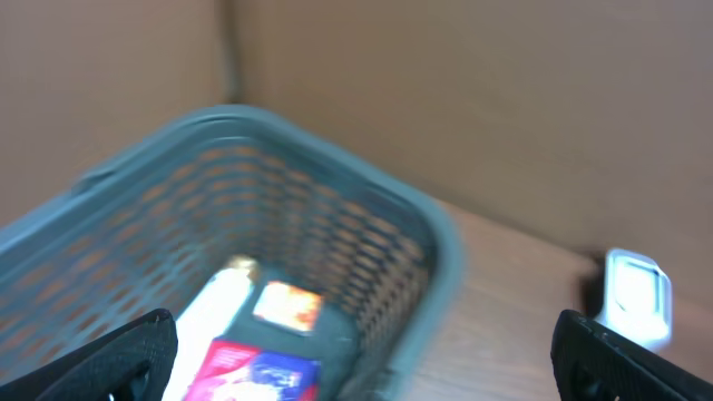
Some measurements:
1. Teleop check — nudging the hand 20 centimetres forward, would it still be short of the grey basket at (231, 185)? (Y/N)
Y
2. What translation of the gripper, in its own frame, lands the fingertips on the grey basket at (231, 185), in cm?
left: 14.2 centimetres, down: 9.1 centimetres and forward: 30.2 centimetres
